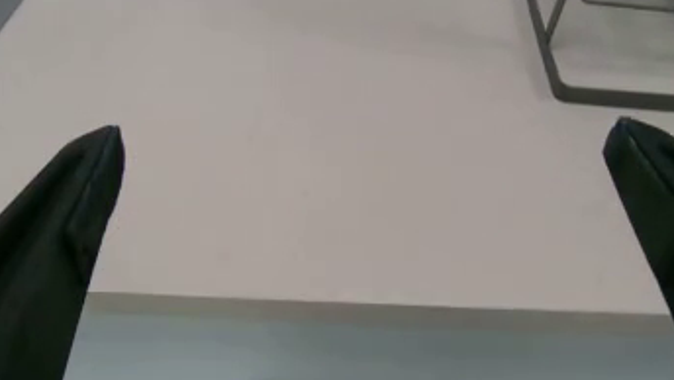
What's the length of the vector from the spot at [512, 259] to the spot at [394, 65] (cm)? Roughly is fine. 15 centimeters or so.
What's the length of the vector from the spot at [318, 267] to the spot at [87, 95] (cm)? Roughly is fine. 17 centimeters or so.
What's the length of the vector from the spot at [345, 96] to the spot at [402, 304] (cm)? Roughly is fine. 14 centimeters or so.
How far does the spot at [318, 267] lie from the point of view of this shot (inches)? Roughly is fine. Depth: 11 inches.
